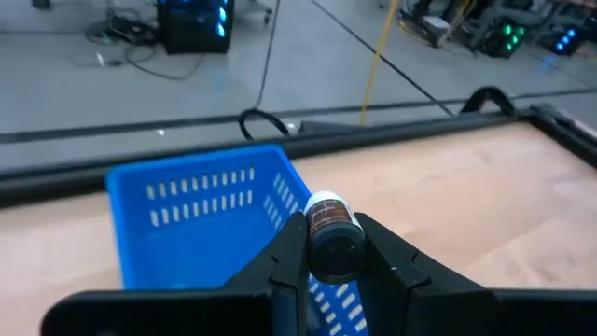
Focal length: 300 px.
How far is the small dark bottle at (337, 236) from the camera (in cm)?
8.6
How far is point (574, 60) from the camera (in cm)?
504.0
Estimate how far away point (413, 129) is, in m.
0.39
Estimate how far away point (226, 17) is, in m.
2.06
